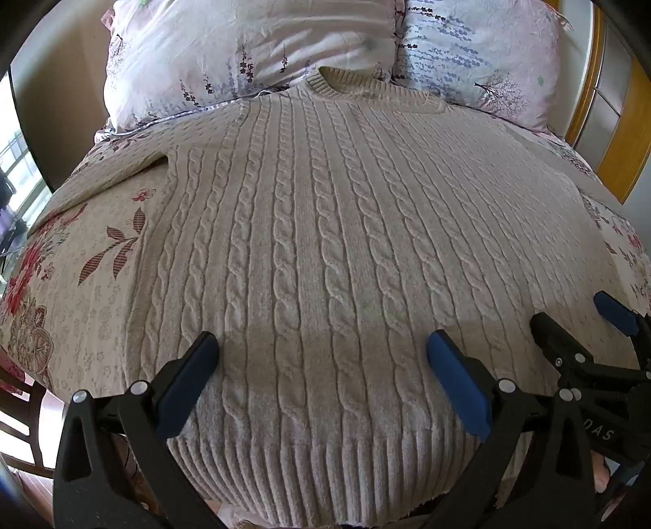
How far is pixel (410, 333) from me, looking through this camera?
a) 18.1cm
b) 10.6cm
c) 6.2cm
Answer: b)
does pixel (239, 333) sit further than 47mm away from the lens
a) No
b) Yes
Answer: b)
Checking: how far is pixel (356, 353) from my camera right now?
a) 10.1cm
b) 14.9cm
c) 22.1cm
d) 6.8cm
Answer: a)
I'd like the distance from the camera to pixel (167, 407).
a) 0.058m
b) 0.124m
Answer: a)
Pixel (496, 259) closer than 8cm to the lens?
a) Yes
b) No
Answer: b)
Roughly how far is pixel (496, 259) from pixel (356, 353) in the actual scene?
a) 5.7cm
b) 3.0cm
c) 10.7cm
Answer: c)
